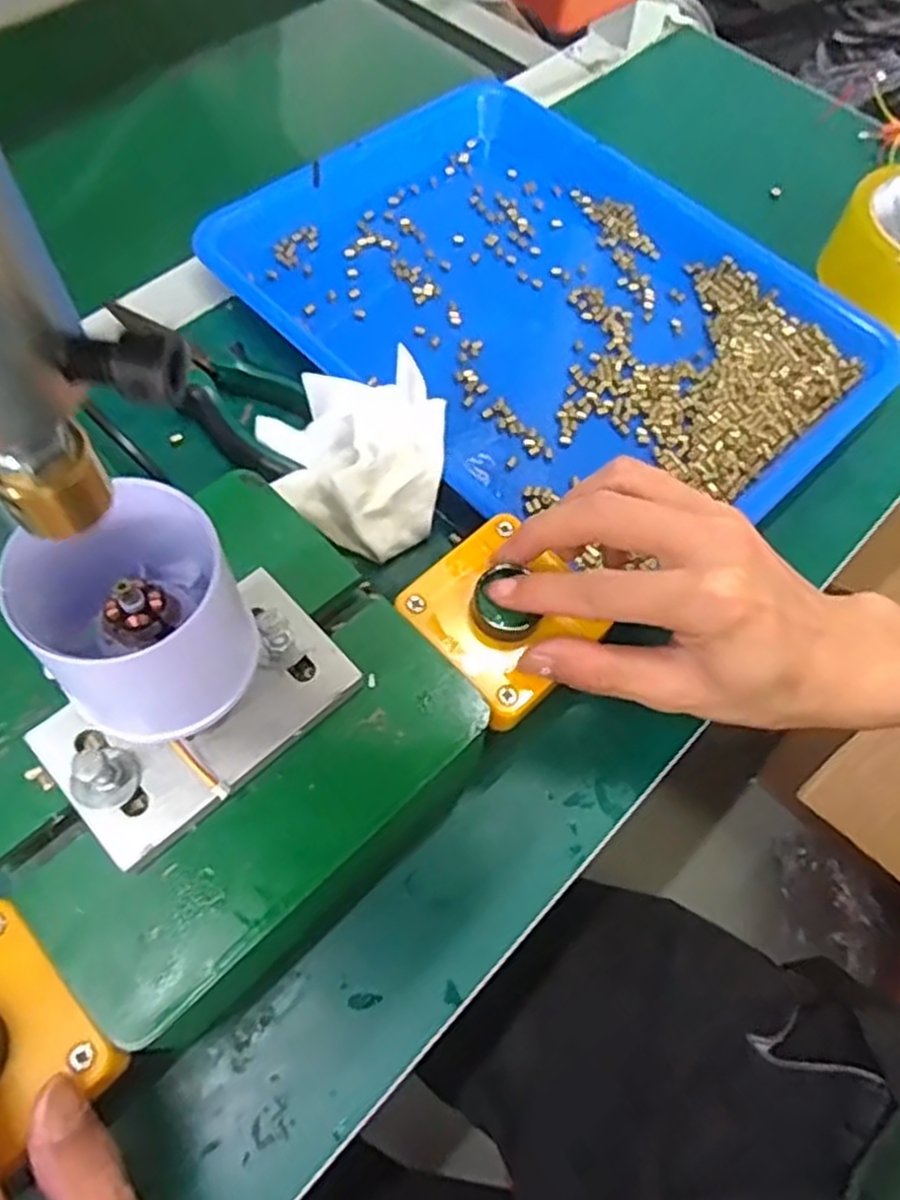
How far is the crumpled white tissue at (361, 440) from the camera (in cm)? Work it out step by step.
Endpoints: (400, 344), (398, 555)
Physical size ≈ 10.2 cm
Apparent size = √((400 − 398)² + (555 − 344)²) = 211 px
Focal length ≈ 790 px
Depth = focal length × physical size ÷ apparent size = 790 × 10.2 ÷ 211 = 38.2 cm
